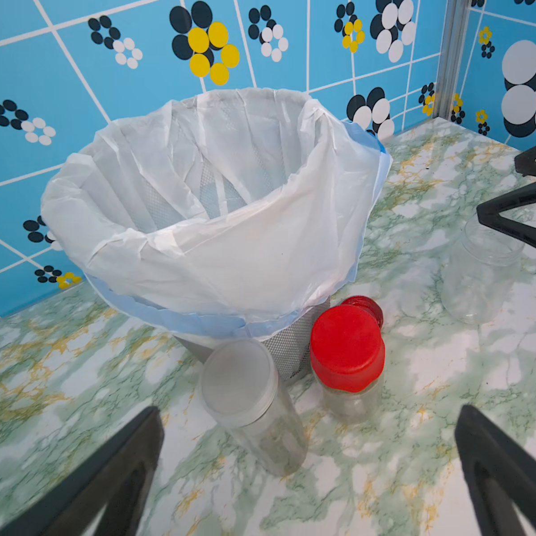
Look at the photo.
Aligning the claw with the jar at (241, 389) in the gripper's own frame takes 43mm to the left and 89mm down.
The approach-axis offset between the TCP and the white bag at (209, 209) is 324mm.
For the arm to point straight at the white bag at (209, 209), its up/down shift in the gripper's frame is 46mm down.
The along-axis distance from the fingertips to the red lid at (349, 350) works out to 141mm.
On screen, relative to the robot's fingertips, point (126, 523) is lower.
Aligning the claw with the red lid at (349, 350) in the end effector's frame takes 42mm to the right and 108mm down.
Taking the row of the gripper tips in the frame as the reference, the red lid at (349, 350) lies above it.
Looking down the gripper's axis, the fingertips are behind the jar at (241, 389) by 86mm.
